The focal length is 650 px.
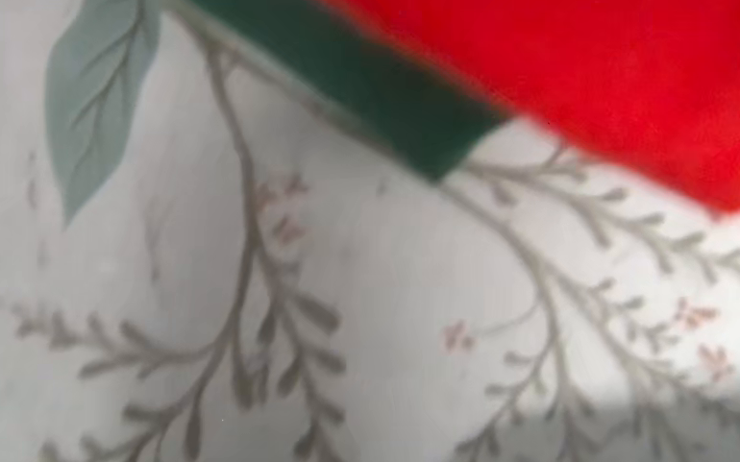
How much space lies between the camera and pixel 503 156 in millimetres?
104

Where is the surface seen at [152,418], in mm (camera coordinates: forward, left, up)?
(96, 33, -26)

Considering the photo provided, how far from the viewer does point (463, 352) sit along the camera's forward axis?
10.5cm

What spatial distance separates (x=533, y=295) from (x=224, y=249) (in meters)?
0.048

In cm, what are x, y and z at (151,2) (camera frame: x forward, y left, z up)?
(9.3, 3.3, 3.3)

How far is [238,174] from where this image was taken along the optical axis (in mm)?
97

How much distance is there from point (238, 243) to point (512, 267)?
0.139 feet

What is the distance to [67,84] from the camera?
91mm

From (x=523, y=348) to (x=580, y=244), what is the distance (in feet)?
0.057

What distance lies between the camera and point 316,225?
0.326 ft

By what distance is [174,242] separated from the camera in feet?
0.312

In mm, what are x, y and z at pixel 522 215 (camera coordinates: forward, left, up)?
(105, -23, 3)

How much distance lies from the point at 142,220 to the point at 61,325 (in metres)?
0.019

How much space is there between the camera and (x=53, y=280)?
0.302ft

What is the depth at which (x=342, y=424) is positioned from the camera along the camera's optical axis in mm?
102

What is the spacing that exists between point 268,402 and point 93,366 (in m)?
0.027

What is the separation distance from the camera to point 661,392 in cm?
11.1

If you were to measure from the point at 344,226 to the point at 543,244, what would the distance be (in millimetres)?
31
